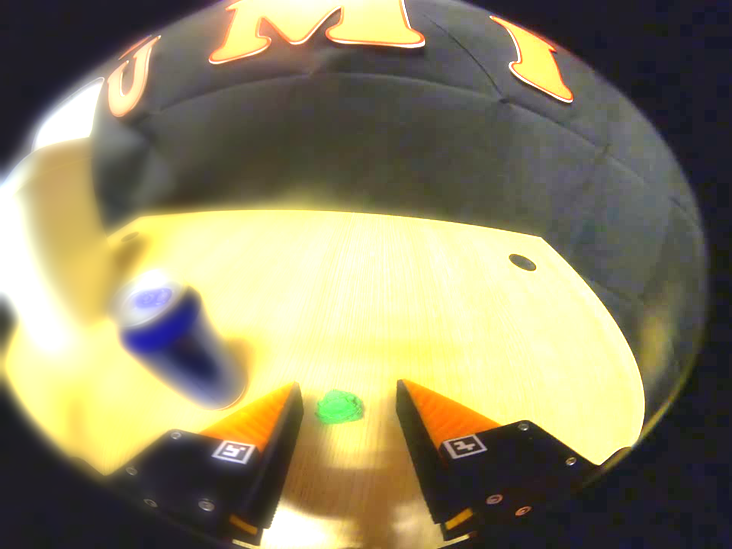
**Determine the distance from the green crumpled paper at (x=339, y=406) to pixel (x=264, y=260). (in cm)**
23.9

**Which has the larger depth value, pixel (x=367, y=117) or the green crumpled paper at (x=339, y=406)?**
pixel (x=367, y=117)

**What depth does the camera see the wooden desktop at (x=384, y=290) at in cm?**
27.5

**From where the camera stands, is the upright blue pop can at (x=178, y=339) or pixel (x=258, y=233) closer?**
upright blue pop can at (x=178, y=339)

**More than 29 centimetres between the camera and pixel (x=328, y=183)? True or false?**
True

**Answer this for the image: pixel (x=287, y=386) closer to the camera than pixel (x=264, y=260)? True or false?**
True

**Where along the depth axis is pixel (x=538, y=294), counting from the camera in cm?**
28.9

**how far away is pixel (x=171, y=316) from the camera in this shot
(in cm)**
8.9

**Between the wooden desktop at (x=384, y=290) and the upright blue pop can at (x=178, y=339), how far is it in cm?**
21.8

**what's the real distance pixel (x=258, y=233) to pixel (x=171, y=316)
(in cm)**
30.9

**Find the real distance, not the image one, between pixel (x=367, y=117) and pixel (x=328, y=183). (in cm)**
15.5

